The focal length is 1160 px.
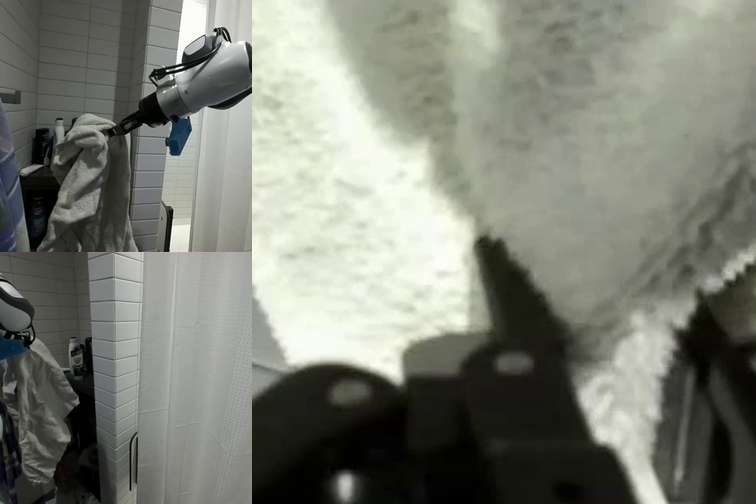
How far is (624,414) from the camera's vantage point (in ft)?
0.490

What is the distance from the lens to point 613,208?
146mm

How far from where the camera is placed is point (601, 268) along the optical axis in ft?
0.475

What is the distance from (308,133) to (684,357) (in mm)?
73

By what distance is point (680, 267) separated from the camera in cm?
14.2

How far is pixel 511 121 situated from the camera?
0.159 metres

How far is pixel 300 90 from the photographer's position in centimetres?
18.0

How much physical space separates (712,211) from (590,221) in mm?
16

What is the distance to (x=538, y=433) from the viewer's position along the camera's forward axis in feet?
0.379

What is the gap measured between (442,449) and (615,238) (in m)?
0.038

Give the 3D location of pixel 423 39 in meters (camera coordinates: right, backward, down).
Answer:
(-0.012, -0.168, -0.031)

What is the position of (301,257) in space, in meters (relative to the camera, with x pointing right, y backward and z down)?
(-0.033, -0.185, 0.001)

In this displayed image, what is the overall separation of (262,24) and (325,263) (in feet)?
0.131

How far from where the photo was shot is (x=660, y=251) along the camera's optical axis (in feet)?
0.466

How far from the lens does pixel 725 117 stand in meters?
0.140

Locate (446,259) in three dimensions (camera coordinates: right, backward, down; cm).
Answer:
(-0.9, -17.1, 0.1)
